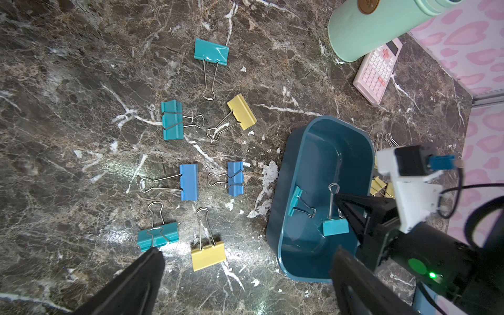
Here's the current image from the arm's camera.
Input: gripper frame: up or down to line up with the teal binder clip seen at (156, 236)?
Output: Down
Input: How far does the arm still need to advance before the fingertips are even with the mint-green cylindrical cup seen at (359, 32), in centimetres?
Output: 31.3 centimetres
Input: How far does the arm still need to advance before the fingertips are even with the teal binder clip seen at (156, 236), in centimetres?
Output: 10.6 centimetres
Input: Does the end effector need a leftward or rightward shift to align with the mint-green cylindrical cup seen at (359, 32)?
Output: Right
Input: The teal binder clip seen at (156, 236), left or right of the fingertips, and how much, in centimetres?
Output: Left by 12.1 centimetres
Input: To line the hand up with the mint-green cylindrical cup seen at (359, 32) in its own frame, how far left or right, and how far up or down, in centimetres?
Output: Right by 20.3 centimetres, up by 13.3 centimetres
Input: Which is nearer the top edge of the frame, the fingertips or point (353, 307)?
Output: The fingertips
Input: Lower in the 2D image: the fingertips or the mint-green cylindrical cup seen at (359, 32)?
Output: The fingertips
